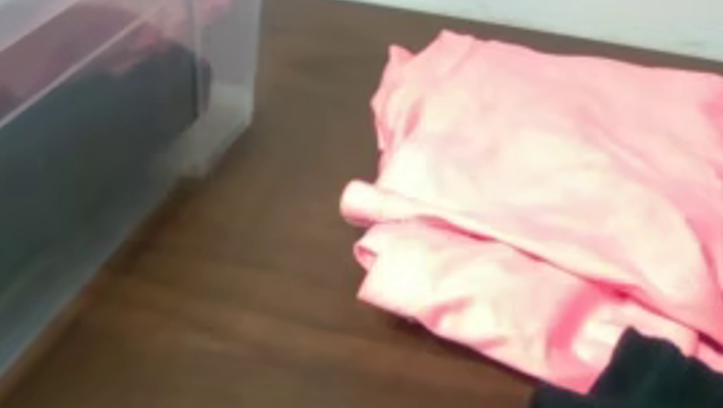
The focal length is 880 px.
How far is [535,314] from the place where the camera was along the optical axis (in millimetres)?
318

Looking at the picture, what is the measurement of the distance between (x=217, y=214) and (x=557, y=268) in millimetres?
158

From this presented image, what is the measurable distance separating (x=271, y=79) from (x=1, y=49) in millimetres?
269

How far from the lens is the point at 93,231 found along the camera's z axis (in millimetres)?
351

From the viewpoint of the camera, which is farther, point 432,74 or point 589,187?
point 432,74

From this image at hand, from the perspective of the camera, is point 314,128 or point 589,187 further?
point 314,128

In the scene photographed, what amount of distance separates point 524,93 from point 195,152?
173mm

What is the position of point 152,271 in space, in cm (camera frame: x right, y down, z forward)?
(-8.5, 2.9, 37.1)

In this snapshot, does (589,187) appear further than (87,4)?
Yes

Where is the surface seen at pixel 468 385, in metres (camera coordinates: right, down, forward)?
(0.040, 0.068, 0.321)

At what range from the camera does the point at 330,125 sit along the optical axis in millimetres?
476

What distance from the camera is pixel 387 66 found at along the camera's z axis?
0.491m

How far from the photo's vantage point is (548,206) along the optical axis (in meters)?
0.375

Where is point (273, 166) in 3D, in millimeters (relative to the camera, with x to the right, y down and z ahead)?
(-41, -18, 441)

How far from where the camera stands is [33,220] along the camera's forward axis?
0.998 ft

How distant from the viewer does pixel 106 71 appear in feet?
1.046

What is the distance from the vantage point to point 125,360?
1.075 feet

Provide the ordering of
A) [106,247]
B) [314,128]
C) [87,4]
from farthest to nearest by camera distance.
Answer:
1. [314,128]
2. [106,247]
3. [87,4]

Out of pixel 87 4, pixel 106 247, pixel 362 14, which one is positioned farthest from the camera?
pixel 362 14

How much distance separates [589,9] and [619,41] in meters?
0.030

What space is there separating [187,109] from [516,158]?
15.0cm

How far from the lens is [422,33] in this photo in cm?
58.0

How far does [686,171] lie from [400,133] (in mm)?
140
